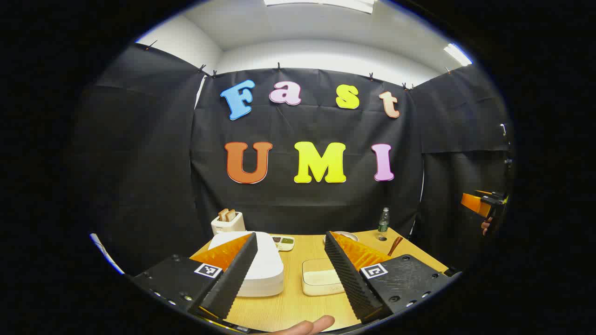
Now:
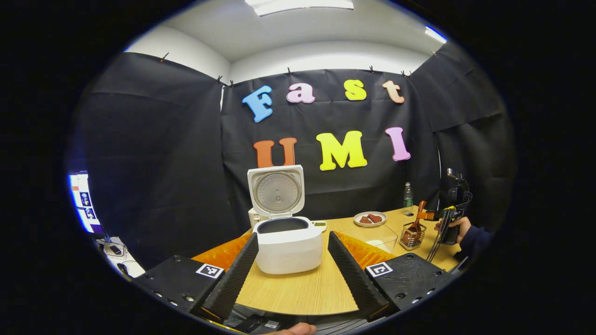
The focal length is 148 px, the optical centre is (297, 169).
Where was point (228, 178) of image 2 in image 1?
[195, 179]
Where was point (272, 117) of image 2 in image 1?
[250, 116]
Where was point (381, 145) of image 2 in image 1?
[364, 162]
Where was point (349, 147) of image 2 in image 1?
[329, 160]
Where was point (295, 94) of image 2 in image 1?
[280, 93]
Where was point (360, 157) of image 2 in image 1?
[339, 172]
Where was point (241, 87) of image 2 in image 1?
[223, 79]
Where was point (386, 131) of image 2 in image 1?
[373, 147]
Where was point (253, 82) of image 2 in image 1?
[237, 74]
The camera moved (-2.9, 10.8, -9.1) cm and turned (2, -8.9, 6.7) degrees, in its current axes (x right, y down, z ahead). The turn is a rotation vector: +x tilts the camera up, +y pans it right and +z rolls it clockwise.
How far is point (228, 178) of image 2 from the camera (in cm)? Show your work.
Same point in image 1: (195, 179)
Lens distortion: too large to triangulate
Estimated depth ≈ 100.9 cm
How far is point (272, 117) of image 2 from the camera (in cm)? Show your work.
Same point in image 1: (250, 116)
Lens distortion: too large to triangulate
Estimated depth ≈ 103.6 cm
